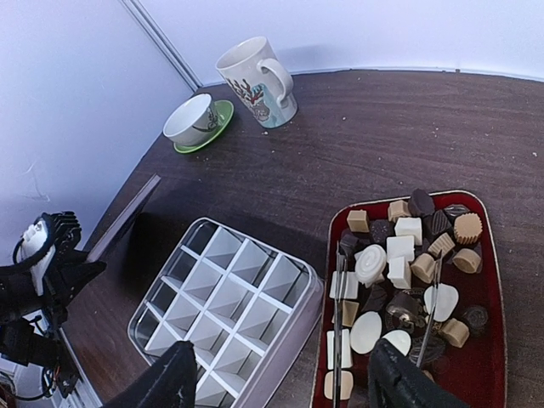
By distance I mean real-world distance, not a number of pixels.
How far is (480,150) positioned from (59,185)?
2.674ft

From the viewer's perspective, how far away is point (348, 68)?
516mm

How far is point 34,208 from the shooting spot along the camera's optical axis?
20.07 inches

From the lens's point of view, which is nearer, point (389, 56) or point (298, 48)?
point (389, 56)

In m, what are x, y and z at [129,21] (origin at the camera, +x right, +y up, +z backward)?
(-0.397, 0.489, -0.605)

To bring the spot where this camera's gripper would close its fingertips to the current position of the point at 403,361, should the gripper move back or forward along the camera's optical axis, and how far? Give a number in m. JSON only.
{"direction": "back", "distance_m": 0.021}

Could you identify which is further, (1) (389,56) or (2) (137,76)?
(2) (137,76)

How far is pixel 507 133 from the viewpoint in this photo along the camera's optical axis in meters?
0.279

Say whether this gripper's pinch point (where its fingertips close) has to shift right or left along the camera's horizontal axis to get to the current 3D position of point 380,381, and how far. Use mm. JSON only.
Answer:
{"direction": "right", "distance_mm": 32}

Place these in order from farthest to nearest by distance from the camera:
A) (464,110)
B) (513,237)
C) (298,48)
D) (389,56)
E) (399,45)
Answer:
(298,48)
(389,56)
(399,45)
(464,110)
(513,237)

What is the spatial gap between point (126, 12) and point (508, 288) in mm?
944

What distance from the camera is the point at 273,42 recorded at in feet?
1.810

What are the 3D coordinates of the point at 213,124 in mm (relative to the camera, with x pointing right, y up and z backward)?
(-118, 146, -522)

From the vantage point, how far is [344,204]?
0.338 metres

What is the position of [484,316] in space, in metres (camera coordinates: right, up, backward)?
(0.175, -0.096, -0.186)

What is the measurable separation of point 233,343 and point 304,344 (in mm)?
72

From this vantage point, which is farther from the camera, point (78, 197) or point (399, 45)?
point (78, 197)

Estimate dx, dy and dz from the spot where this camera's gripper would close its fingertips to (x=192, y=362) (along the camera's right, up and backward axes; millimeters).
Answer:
(-33, -5, 0)

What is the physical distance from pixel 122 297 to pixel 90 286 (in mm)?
130

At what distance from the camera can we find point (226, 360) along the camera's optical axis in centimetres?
23.8

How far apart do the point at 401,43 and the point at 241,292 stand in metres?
0.462

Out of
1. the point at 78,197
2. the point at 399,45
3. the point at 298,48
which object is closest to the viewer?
the point at 399,45

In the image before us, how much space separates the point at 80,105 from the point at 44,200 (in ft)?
0.798

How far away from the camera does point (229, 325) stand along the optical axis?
0.262 m

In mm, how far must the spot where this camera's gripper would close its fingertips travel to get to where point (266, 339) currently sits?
195

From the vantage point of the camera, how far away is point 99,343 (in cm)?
38.4

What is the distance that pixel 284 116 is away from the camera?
1.540 ft
